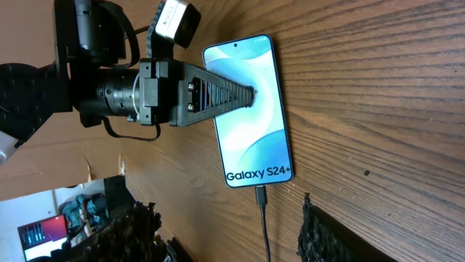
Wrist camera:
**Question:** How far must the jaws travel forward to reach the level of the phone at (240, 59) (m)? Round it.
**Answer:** approximately 0.19 metres

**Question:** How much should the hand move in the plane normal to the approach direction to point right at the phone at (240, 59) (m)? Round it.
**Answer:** 0.01 metres to the right and 0.04 metres up

